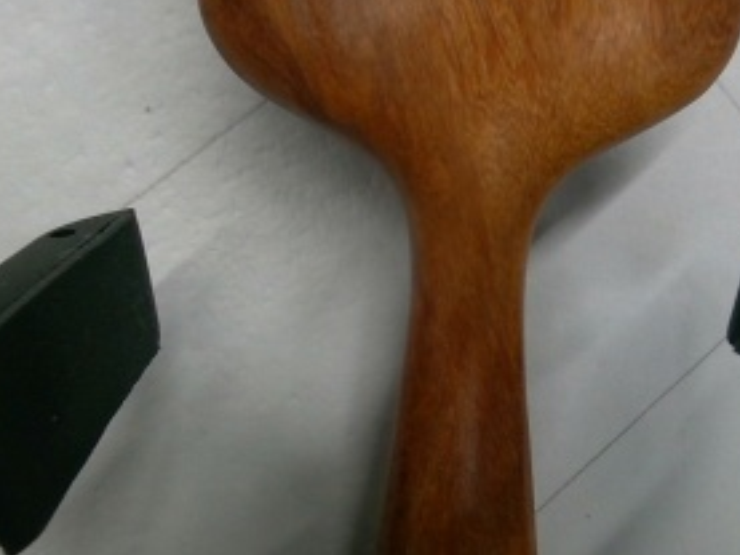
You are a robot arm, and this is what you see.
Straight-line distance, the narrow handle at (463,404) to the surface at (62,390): 5 cm.
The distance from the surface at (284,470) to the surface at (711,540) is 8 cm.
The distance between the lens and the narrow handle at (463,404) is 8 cm.
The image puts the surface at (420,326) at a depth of 8 cm.
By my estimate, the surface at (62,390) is 7 cm from the camera.
